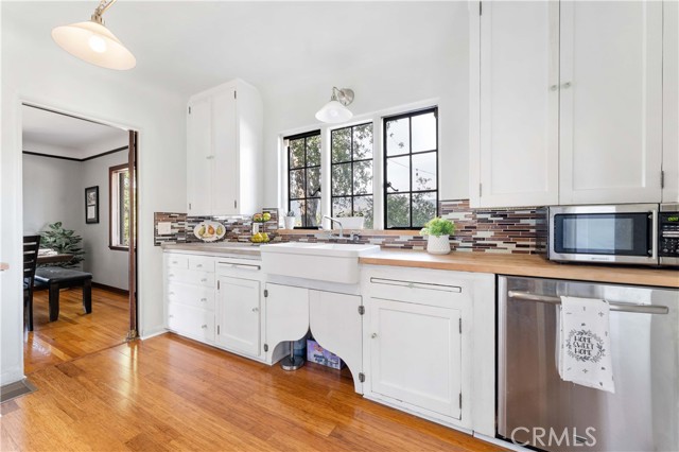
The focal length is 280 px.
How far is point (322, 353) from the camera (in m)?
2.332
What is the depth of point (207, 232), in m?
3.350
